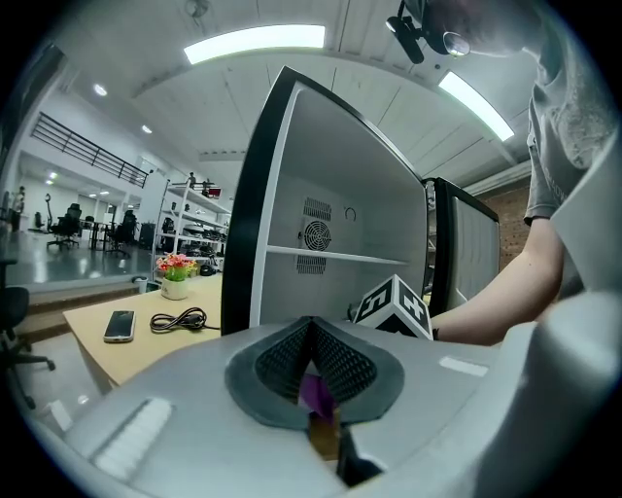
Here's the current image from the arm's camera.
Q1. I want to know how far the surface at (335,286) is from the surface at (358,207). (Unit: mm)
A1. 264 millimeters

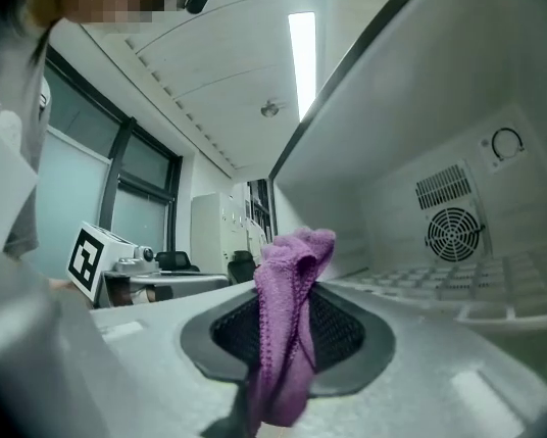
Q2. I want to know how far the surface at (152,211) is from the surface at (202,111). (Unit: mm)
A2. 1436 millimeters

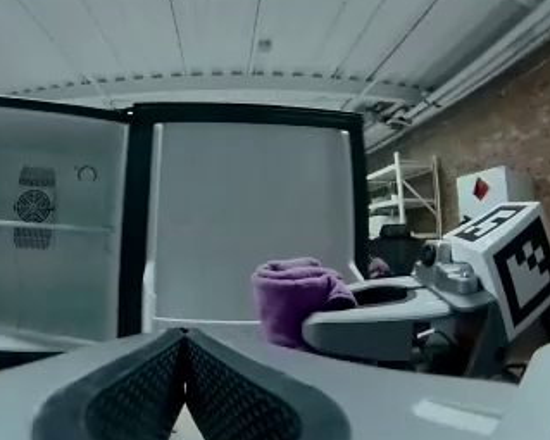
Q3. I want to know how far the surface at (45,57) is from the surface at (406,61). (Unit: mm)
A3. 3955 millimeters

